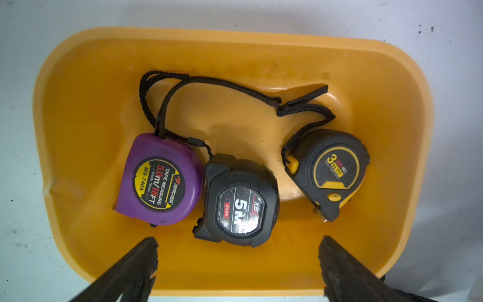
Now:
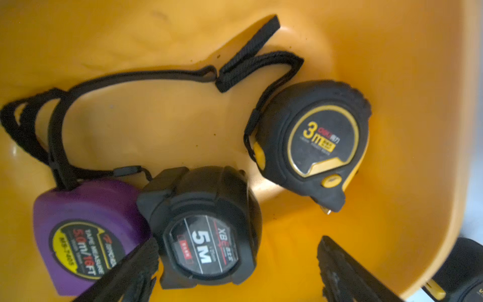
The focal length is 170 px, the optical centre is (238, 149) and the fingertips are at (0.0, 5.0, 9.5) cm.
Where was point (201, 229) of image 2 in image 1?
[243, 199]
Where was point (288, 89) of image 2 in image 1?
[321, 130]
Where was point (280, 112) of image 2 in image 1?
[317, 141]
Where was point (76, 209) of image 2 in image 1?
[169, 151]
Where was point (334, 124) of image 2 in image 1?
[347, 160]
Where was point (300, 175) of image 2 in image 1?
[316, 185]
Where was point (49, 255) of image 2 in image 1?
[130, 177]
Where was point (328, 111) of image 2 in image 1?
[345, 151]
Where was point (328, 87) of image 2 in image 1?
[349, 138]
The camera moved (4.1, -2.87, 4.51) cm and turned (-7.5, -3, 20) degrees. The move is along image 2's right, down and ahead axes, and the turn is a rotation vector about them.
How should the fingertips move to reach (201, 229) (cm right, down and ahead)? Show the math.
Same point in image 1: (243, 199)
Lens distortion: small
Corrected for the turn = (243, 199) rotated by (7.5, 3, -20) degrees = (264, 170)
Shift in x = 264 − 201 = 63 px
Pixels from centre = 264 − 238 = 26 px
Depth = (focal length × move right − pixels from centre × move ahead) / shift = (170 × 4.1 − 26 × 4.51) / 63 = (697 − 117.26) / 63 = 579.74 / 63 = 9.2 cm
Right of the camera ≈ -2.0 cm
Down from the camera ≈ 4.1 cm
Offset = (right, down, depth) − fingertips = (-2.0, 4.1, 9.2) − (0.0, 5.0, 9.5) = (-2.0, -0.9, -0.3) cm
Between the fingers? maybe
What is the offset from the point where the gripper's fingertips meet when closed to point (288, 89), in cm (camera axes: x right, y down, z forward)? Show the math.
Same point in image 1: (321, 130)
Lens distortion: small
Corrected for the turn = (321, 130) rotated by (7.5, 3, -20) degrees = (319, 76)
Shift in x = 319 − 288 = 31 px
Pixels from centre = 319 − 238 = 81 px
Depth = (focal length × move right − pixels from centre × move ahead) / shift = (170 × 4.1 − 81 × 4.51) / 31 = (697 − 365.31) / 31 = 331.69 / 31 = 10.7 cm
Right of the camera ≈ 3.1 cm
Down from the camera ≈ -3.5 cm
Offset = (right, down, depth) − fingertips = (3.1, -3.5, 10.7) − (0.0, 5.0, 9.5) = (3.1, -8.5, 1.2) cm
Between the fingers? no
